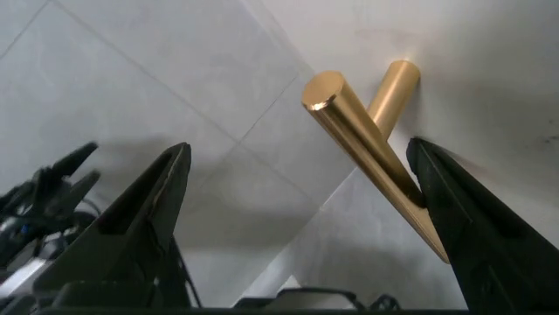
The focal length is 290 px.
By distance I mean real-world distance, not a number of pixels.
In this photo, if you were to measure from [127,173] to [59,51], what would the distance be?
24.9cm

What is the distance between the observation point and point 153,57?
503 millimetres

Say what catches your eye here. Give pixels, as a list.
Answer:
- handle [367,150]

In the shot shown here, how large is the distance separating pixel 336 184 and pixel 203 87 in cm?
49.5

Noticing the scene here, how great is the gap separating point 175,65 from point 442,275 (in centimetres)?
69.5

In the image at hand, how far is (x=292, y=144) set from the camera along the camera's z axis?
2.369ft

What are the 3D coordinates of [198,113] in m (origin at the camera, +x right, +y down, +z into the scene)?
(-0.163, -0.086, 0.586)

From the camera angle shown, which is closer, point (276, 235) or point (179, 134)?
point (179, 134)

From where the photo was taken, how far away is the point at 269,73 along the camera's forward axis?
1.965 ft

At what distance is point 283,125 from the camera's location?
2.233ft

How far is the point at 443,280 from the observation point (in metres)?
0.615

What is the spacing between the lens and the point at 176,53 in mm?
513

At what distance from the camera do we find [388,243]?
2.362 feet

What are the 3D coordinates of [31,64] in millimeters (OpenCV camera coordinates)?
(-384, -141, 445)

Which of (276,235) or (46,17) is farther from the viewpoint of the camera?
(276,235)

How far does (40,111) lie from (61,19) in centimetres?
15.7

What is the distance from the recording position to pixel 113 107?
51.9 cm
